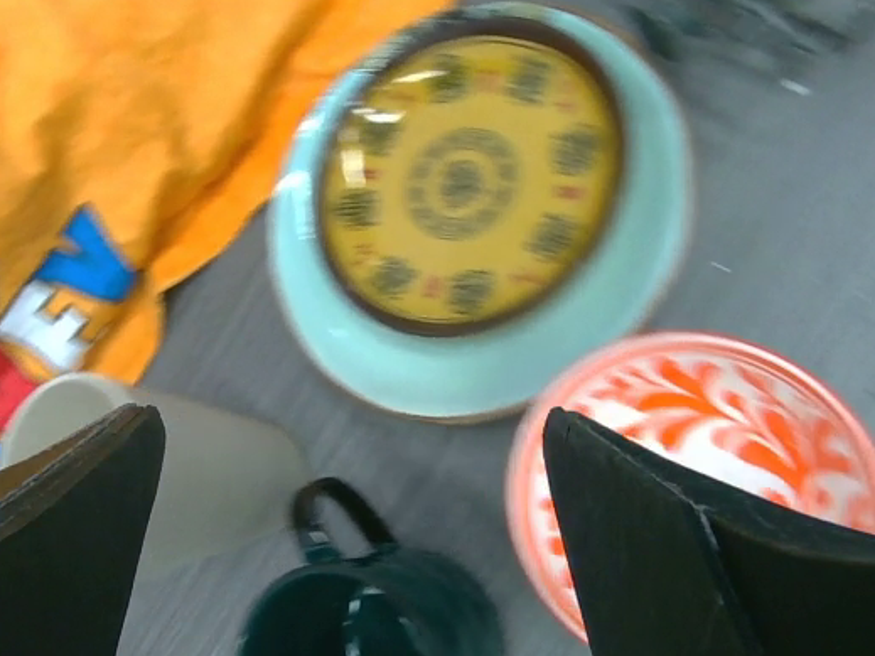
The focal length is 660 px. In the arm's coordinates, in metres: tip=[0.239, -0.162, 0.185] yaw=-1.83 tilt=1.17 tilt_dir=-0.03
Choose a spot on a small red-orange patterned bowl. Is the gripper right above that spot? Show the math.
Small red-orange patterned bowl: pixel (720, 405)
Going straight down, the gripper lands at: (539, 460)
Error right in the image ~ 0.074 m
Error up in the image ~ 0.016 m
Image right, in the arm's axes = (cos(yaw), sin(yaw)) = (cos(-1.83), sin(-1.83)) = (-0.256, -0.967)
Image up, in the arm's axes = (-sin(yaw), cos(yaw)) = (0.967, -0.256)
Move = error right * image right + error up * image up = 0.074 * (-0.256, -0.967) + 0.016 * (0.967, -0.256) = (-0.003, -0.076) m
Goal = tip + move = (0.239, -0.162) + (-0.003, -0.076) = (0.236, -0.238) m
Distance to move = sqrt((-0.003)**2 + (-0.076)**2) = 0.076 m
Lined up (within 0.02 m)? 0.076 >= 0.02, so no
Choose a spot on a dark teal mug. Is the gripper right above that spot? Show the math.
Dark teal mug: pixel (371, 650)
Going straight down, the gripper lands at: (539, 460)
Error right in the image ~ -0.084 m
Error up in the image ~ -0.086 m
Image right, in the arm's axes = (cos(yaw), sin(yaw)) = (cos(-1.83), sin(-1.83)) = (-0.256, -0.967)
Image up, in the arm's axes = (-sin(yaw), cos(yaw)) = (0.967, -0.256)
Move = error right * image right + error up * image up = -0.084 * (-0.256, -0.967) + (-0.086) * (0.967, -0.256) = (-0.062, 0.103) m
Goal = tip + move = (0.239, -0.162) + (-0.062, 0.103) = (0.177, -0.059) m
Distance to move = sqrt((-0.062)**2 + 0.103**2) = 0.120 m
Lined up (within 0.02 m)? 0.120 >= 0.02, so no
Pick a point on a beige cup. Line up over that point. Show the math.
Beige cup: pixel (233, 474)
Going straight down, the gripper lands at: (539, 460)
Error right in the image ~ -0.112 m
Error up in the image ~ -0.006 m
Image right, in the arm's axes = (cos(yaw), sin(yaw)) = (cos(-1.83), sin(-1.83)) = (-0.256, -0.967)
Image up, in the arm's axes = (-sin(yaw), cos(yaw)) = (0.967, -0.256)
Move = error right * image right + error up * image up = -0.112 * (-0.256, -0.967) + (-0.006) * (0.967, -0.256) = (0.023, 0.110) m
Goal = tip + move = (0.239, -0.162) + (0.023, 0.110) = (0.262, -0.052) m
Distance to move = sqrt(0.023**2 + 0.110**2) = 0.112 m
Already lined up (within 0.02 m)? 0.112 >= 0.02, so no
